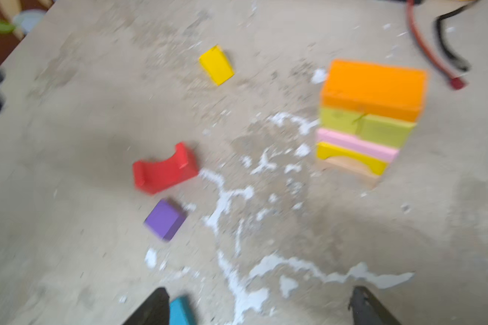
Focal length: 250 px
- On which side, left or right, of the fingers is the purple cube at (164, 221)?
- left
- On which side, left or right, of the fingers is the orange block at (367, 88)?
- right
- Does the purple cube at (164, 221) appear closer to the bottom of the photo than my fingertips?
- no
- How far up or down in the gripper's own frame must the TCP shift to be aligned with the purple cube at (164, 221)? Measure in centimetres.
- 8.2 centimetres down
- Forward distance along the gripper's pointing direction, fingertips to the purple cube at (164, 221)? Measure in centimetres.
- about 14.2 centimetres
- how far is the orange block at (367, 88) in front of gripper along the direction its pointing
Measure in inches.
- about 3.7 inches
